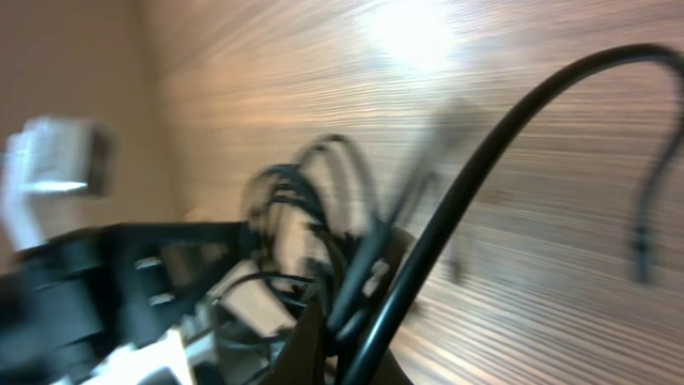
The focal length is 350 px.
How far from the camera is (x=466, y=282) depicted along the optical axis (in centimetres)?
30.1

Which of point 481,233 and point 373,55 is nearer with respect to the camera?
point 481,233

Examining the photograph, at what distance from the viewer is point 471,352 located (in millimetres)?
317

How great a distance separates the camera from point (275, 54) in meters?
0.414

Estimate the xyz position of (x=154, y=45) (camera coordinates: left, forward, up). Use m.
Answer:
(0.377, 0.703, 0.300)

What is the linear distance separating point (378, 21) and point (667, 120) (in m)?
0.209

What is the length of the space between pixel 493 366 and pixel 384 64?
11.13 inches

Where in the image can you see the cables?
[320,231]

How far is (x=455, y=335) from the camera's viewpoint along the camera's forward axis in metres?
0.325

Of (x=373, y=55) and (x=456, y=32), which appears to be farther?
(x=373, y=55)

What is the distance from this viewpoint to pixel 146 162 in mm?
798

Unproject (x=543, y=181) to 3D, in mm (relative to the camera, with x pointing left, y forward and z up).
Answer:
(-139, 233, 7)

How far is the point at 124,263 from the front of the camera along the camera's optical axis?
178 mm

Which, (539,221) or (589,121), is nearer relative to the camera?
(589,121)

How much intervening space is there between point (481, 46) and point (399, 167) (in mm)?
122

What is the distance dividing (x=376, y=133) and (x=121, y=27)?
707 mm

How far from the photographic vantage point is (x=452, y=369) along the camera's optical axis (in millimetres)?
341

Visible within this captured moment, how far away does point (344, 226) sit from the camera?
1.330 feet
